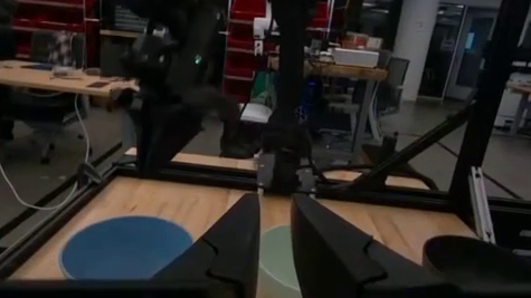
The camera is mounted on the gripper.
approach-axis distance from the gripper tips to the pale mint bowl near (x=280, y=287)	22.4 centimetres
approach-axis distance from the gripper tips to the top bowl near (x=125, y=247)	31.0 centimetres
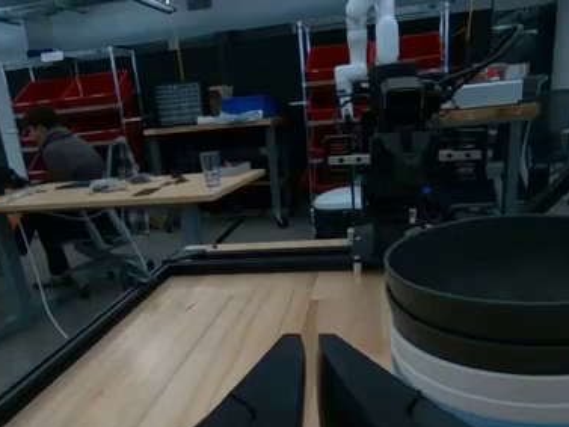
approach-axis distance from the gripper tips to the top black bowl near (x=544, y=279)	21.8 centimetres
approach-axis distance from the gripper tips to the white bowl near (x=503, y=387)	12.5 centimetres
